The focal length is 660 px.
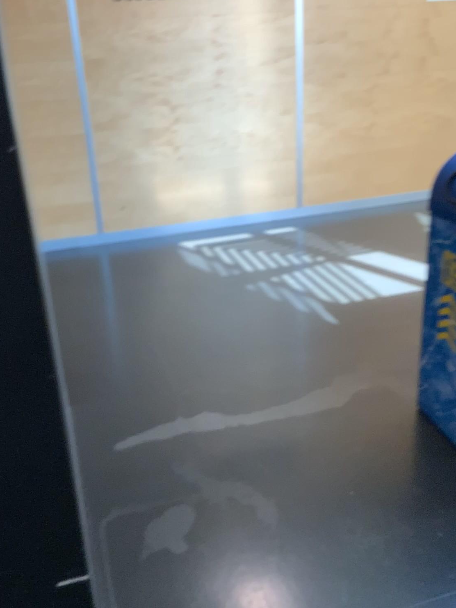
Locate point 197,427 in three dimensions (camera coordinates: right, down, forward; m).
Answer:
(-0.13, 0.51, 2.75)

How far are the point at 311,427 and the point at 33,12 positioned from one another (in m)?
3.31

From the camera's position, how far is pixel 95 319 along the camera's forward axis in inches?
148

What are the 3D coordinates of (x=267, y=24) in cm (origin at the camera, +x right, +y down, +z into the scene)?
(29, -206, 480)

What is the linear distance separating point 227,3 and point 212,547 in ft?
12.6

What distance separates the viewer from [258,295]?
3.94 meters

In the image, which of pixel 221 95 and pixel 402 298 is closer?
pixel 402 298

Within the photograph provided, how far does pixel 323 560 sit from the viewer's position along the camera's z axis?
2064mm

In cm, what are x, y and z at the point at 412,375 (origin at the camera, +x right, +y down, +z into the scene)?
(84, 33, 304)

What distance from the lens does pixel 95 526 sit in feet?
7.33

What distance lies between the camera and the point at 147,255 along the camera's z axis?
4.76 meters

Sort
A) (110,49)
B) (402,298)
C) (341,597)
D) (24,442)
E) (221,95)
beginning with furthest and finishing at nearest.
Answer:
(221,95), (110,49), (402,298), (341,597), (24,442)

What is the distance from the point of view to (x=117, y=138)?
4.79 meters

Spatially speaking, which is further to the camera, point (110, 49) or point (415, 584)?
point (110, 49)

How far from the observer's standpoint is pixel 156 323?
3670 millimetres

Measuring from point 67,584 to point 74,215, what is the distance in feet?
11.7

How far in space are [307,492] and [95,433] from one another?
920 millimetres

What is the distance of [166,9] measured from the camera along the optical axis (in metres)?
4.54

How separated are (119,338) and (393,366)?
1413mm

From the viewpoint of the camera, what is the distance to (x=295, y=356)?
3.25 metres

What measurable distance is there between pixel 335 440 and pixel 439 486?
0.44 m

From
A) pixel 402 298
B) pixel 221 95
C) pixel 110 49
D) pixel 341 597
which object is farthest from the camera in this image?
pixel 221 95
